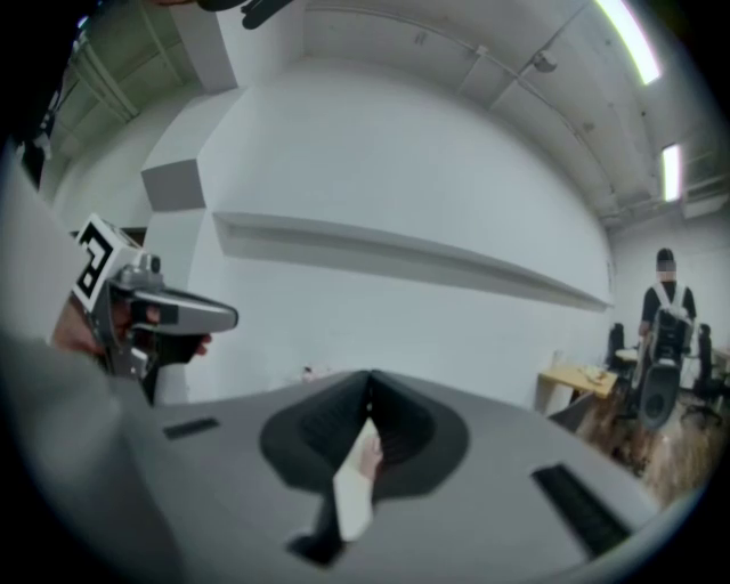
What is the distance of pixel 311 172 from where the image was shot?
2.018 ft

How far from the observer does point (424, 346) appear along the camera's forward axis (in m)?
0.828

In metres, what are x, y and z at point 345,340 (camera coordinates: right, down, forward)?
(-0.104, 0.238, 0.758)

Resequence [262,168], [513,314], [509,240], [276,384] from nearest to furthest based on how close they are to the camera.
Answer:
1. [262,168]
2. [276,384]
3. [509,240]
4. [513,314]

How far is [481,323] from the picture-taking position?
0.905 metres

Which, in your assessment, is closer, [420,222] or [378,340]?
[420,222]

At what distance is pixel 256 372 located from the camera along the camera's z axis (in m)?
0.670

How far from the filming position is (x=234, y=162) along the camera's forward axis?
554mm

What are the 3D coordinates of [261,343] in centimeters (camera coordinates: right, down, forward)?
(-48.1, 25.3, 68.7)

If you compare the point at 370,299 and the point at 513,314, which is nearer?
the point at 370,299

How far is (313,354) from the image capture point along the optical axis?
727 mm

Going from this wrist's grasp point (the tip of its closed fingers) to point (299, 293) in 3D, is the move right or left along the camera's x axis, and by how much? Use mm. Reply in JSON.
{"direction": "left", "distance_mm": 300}

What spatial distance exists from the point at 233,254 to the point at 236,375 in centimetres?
57.8

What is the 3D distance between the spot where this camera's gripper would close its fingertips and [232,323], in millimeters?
135

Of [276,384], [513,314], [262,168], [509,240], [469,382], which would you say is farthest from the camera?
[513,314]

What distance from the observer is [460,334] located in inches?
34.31

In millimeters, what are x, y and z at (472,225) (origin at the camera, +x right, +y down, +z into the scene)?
(512, -308, 738)

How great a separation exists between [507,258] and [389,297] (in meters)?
0.673

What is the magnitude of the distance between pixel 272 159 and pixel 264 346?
0.834 m

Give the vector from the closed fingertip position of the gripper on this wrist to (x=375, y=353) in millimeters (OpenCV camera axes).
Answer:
(44, 253, 673)

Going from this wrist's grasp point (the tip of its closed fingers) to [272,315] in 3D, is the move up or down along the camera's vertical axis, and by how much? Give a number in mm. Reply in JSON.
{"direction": "down", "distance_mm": 69}

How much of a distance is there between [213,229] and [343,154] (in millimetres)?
660

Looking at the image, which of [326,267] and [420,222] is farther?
[326,267]

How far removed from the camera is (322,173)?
623mm

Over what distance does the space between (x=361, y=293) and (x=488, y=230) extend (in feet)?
2.393

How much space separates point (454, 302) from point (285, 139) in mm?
1182

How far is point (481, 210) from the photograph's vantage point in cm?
76.2
